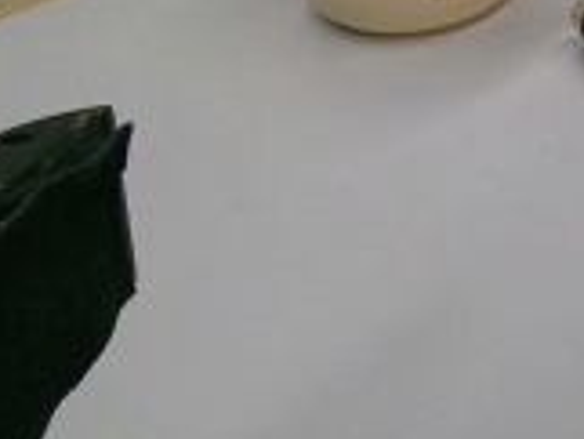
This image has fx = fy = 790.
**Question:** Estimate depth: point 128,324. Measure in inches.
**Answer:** Around 9.5 inches.

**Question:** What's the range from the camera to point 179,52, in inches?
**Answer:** Around 14.2 inches.

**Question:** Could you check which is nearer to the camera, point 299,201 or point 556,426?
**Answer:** Point 556,426.

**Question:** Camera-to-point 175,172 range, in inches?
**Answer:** Around 11.5 inches.

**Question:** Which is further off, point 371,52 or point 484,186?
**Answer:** Point 371,52.

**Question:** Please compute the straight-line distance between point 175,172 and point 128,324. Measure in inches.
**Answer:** Around 2.7 inches.

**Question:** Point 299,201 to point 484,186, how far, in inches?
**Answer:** Around 2.4 inches.

